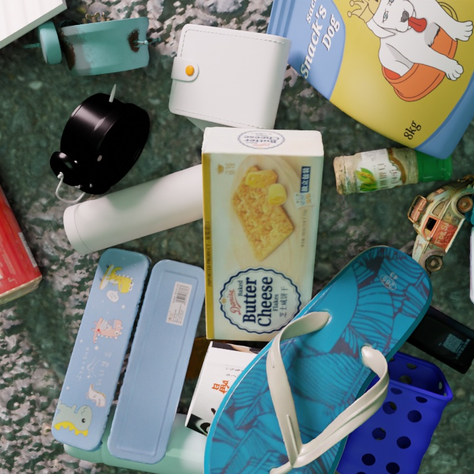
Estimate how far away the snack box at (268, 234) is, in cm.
57.2
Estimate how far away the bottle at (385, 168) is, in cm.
59.0
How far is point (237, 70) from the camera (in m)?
0.558
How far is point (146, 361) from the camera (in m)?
0.607
